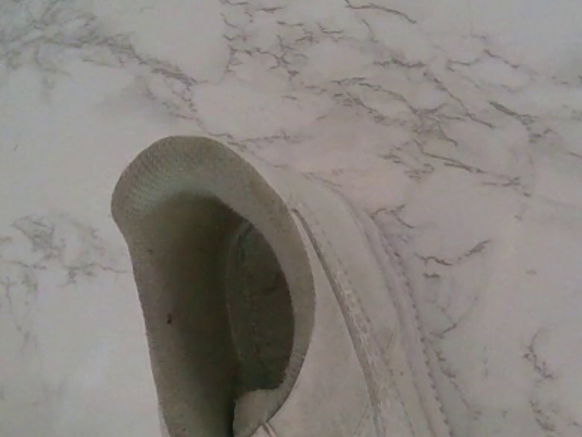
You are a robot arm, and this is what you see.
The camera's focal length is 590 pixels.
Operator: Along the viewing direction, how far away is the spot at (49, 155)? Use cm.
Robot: 36.8 centimeters
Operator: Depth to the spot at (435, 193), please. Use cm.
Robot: 25.5 centimeters
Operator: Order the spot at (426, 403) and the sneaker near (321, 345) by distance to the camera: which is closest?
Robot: the sneaker near (321, 345)
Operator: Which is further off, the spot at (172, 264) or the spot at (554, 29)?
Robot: the spot at (554, 29)
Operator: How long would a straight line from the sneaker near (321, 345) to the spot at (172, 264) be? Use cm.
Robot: 6.4 centimeters
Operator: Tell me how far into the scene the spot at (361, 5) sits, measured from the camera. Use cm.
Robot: 29.4 centimeters
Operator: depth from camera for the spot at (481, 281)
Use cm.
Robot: 23.7 centimeters
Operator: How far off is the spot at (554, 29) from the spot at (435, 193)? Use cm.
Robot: 8.3 centimeters
